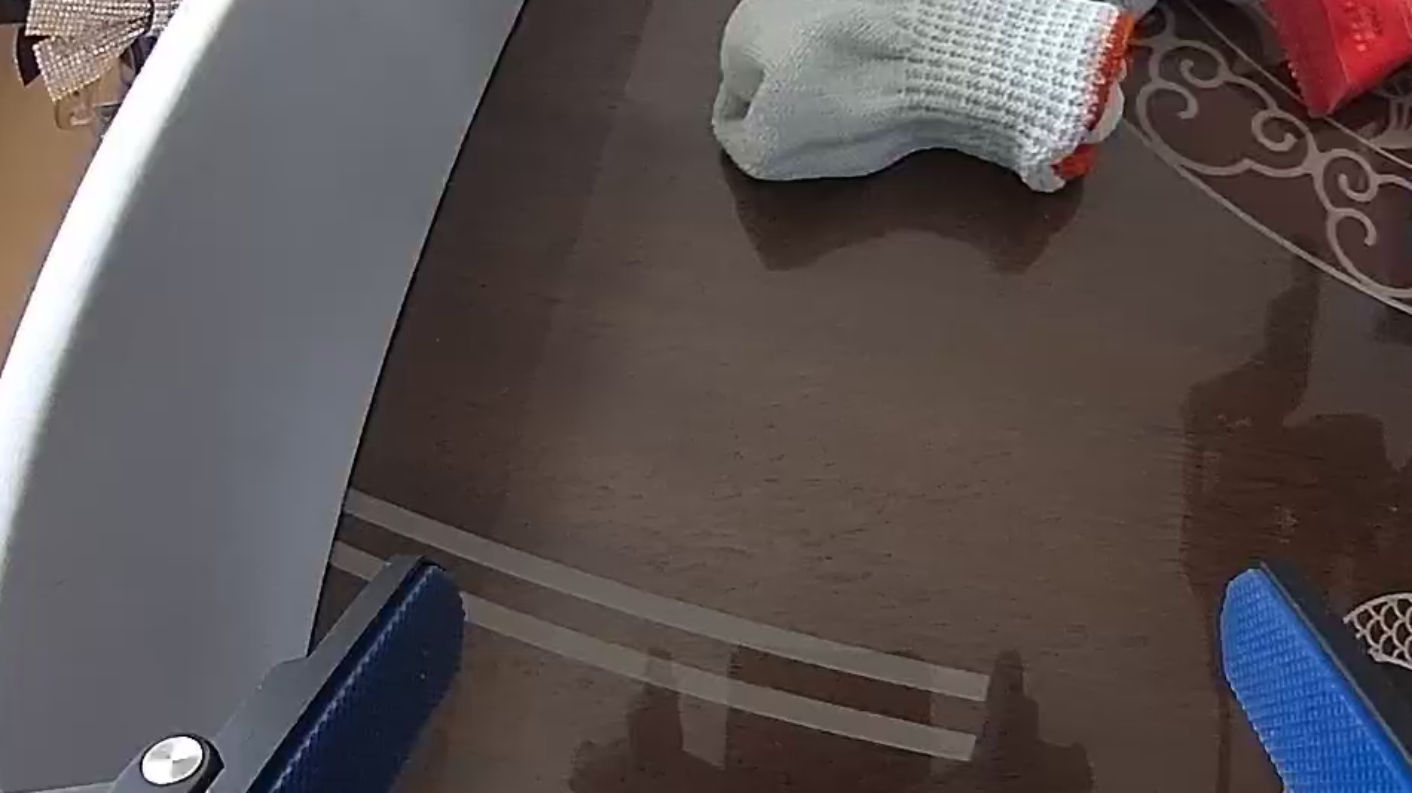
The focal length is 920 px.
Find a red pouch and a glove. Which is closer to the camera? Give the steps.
Red pouch: pixel (1347, 27), depth ≈ 23.2 cm
Glove: pixel (868, 54), depth ≈ 20.2 cm
Depths: 20.2 < 23.2
Closer to the camera: glove
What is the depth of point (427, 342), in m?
0.215
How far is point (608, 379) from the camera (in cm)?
21.2
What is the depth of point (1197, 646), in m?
0.185
